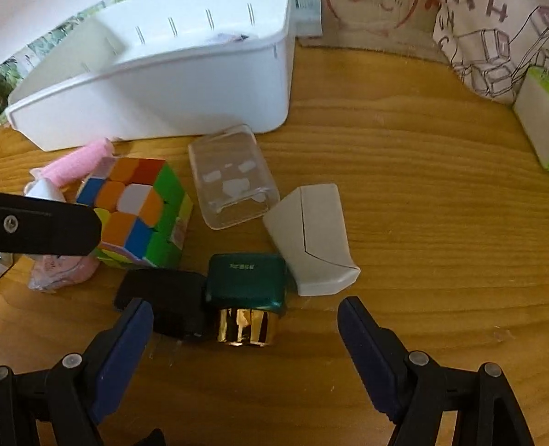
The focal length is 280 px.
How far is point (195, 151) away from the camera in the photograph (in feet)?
0.602

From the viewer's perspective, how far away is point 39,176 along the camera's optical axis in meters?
0.203

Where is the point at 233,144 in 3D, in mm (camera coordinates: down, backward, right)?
(-53, -184, -27)

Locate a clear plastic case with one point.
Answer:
(231, 181)

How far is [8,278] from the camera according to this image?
178 millimetres

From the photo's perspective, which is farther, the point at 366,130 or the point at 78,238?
the point at 366,130

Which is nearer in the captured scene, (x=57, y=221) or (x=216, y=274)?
(x=57, y=221)

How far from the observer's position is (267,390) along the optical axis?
0.436ft

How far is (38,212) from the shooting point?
64 millimetres

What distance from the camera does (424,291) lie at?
0.490 feet

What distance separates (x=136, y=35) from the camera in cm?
33.0

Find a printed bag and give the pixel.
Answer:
[518,33]

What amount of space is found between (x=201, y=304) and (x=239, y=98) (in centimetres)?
13.5

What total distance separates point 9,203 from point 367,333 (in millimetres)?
120

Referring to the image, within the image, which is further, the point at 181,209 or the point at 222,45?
the point at 181,209

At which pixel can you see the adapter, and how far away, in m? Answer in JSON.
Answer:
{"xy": [164, 300], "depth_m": 0.138}

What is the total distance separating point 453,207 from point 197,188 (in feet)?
0.576

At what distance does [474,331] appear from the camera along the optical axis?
133 millimetres

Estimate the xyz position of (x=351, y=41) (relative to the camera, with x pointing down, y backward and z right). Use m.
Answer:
(-0.216, -0.281, 0.098)

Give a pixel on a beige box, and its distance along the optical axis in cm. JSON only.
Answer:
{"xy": [311, 240], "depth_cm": 14.5}

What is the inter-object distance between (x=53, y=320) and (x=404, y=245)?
254 millimetres

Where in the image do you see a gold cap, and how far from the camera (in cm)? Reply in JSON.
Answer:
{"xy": [246, 327], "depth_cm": 12.3}
